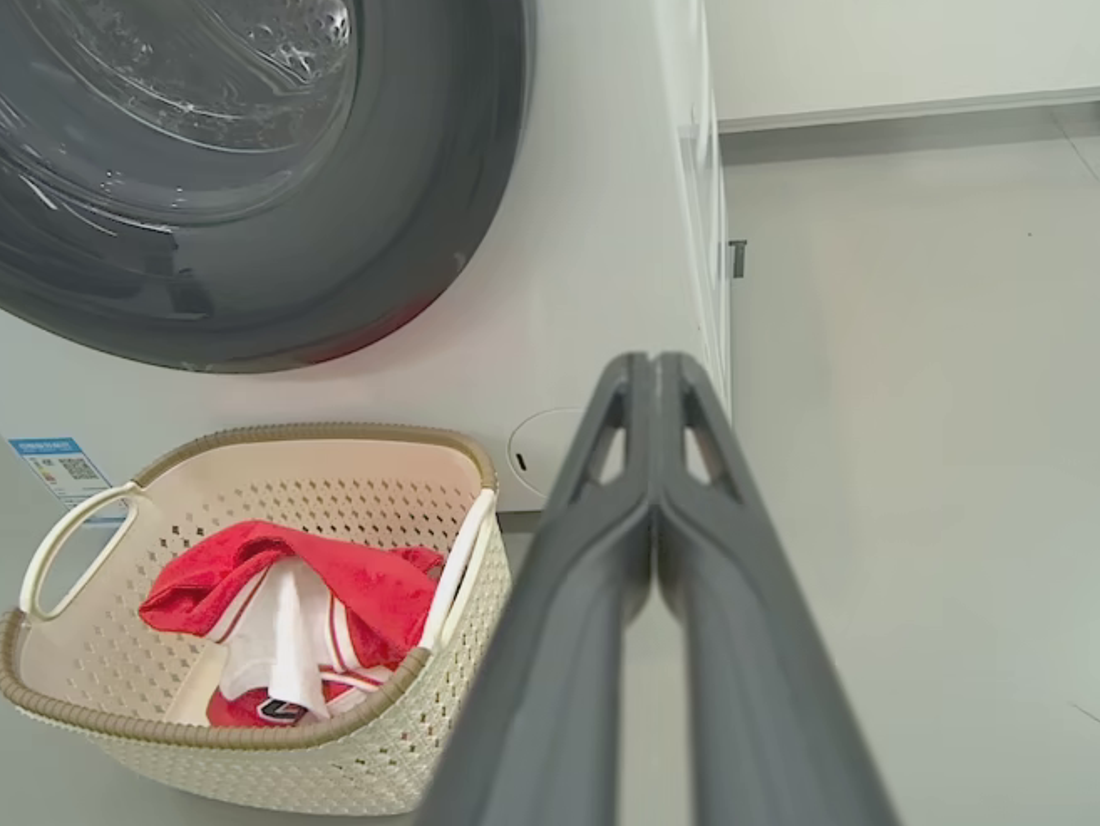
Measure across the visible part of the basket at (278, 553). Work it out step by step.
True size ≈ 24.9 cm
Endpoints: (178, 788), (333, 426)
Size in the image = √((333 − 178)² + (788 − 426)²) = 394 px
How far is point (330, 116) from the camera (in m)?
0.471
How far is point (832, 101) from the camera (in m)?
1.058
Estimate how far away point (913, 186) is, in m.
1.056
